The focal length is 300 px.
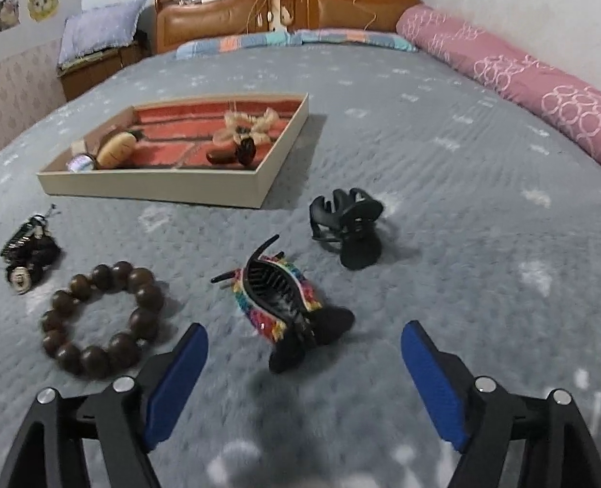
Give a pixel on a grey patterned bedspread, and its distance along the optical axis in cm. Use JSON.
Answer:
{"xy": [446, 196], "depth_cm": 24.4}

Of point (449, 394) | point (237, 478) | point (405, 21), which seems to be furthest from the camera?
point (405, 21)

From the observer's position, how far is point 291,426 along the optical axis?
11.4cm

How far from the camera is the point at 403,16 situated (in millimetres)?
1296

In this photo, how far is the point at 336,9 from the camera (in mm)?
1400

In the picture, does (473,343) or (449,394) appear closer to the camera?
(449,394)

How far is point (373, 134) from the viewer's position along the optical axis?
0.35 m

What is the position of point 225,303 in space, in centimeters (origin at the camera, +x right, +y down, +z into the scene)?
(-4.5, 3.5, 17.2)

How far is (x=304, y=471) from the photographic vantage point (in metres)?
0.10

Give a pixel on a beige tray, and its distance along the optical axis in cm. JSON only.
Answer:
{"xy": [157, 187], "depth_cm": 24.8}

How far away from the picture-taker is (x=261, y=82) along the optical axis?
0.60 metres

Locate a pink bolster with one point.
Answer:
(543,91)

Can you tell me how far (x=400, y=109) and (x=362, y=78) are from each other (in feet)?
0.84

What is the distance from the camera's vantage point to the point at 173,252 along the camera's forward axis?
0.21 m

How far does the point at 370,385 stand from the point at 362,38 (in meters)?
1.61

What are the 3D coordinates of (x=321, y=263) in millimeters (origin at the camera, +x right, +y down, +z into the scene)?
(14, 13, 194)

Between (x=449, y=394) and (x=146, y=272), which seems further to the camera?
(x=146, y=272)

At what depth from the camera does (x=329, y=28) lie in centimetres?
140.4

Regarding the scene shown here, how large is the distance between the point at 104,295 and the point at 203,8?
2043 mm

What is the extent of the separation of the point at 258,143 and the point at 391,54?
1099 mm
